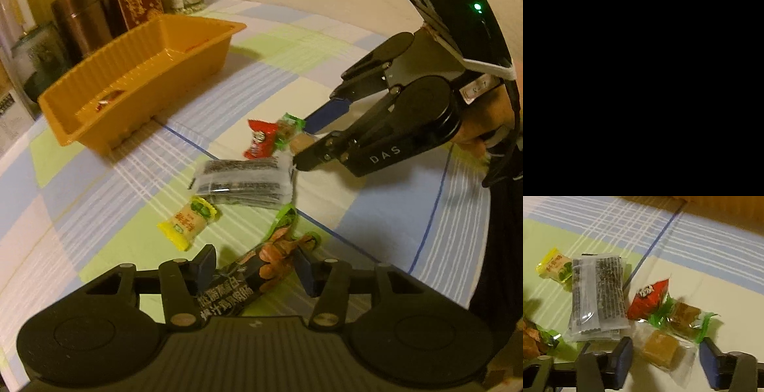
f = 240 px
Query: What's the camera depth reading for the point at (x=651, y=247) in cm? Digits only.
Result: 23.4
Query: Which is the more distant of the point at (x=693, y=297) and the point at (x=610, y=370)?
Result: point at (x=693, y=297)
Query: the camera and the point at (x=666, y=201) less than 10 cm apart?
Result: no
Query: quick check: the point at (x=710, y=364) or the point at (x=576, y=356) closer to cam?
Result: point at (x=710, y=364)
Query: Compute the depth of the point at (x=548, y=373) in camera coordinates. I need it in cm. Digits only.
Result: 8.4
Query: Compute the norm of the vector from the point at (x=576, y=356) to the point at (x=710, y=364). I need it in cm. Digits only.
Result: 10.7
